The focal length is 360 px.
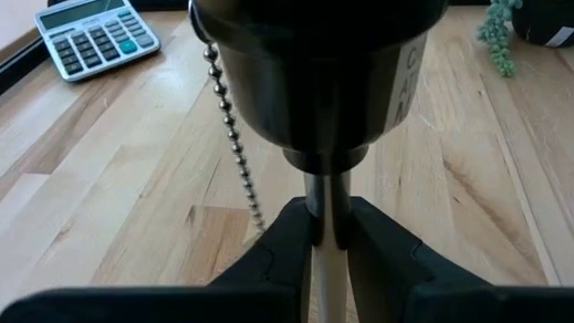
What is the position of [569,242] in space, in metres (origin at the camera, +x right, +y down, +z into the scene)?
(0.177, 0.051, 0.220)

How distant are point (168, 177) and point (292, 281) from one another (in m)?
0.257

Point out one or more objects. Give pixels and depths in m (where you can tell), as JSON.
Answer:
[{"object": "bead chain", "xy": [229, 118]}, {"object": "black socket", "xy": [320, 48], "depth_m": 0.054}, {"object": "rod", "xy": [323, 201], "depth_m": 0.087}]

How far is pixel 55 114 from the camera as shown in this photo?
14.91 inches

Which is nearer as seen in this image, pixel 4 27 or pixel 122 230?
pixel 122 230

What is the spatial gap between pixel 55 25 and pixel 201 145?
1.050 ft

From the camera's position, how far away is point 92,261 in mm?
249

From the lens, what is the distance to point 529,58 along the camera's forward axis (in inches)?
14.36

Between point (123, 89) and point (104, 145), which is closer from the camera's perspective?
point (104, 145)

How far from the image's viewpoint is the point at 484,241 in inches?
8.95

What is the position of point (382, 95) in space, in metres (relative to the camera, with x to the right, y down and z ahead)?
(0.017, -0.012, 0.063)

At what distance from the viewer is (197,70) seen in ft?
1.357

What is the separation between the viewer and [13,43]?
51.0 cm

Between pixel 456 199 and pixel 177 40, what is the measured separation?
39.3 centimetres

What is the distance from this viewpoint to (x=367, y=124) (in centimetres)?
6.6

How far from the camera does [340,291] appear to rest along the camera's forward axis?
0.354 ft

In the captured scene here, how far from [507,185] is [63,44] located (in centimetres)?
50.6

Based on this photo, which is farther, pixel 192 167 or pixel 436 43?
pixel 436 43
